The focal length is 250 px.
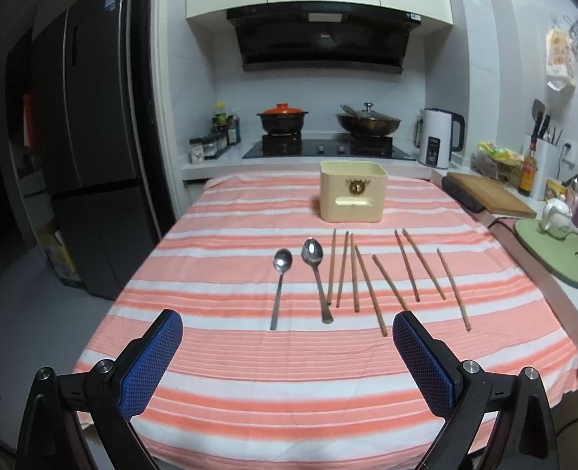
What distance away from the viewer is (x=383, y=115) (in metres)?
1.03

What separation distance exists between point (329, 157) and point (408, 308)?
29.67 inches

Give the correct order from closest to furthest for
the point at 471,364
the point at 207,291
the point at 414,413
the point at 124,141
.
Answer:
the point at 471,364
the point at 414,413
the point at 207,291
the point at 124,141

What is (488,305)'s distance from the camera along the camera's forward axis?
330 millimetres

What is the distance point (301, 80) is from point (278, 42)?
285mm

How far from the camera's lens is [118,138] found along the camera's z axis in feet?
2.69

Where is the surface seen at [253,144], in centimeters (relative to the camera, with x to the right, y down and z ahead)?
(-19.2, -49.3, 130.0)

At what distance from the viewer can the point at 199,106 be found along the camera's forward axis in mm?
1061

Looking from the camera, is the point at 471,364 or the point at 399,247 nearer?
the point at 471,364

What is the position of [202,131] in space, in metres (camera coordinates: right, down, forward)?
(-0.425, -0.514, 1.118)

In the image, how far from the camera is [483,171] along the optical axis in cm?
81.1

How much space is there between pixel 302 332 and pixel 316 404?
4.42 inches

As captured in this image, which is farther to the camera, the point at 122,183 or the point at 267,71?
the point at 267,71

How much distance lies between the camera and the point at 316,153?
1.02m

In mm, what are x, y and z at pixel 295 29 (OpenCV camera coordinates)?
(35, -1001, 926)

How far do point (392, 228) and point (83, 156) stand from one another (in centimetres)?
131.1

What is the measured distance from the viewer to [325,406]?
9.16 inches

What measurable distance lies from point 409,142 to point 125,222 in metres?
1.62

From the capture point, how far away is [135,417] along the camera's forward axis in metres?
0.20

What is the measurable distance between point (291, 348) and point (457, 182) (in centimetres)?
74.4

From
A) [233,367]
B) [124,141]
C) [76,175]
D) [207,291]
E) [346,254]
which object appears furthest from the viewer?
[76,175]

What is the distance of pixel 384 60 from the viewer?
3.420 ft

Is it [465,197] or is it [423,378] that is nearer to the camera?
[423,378]
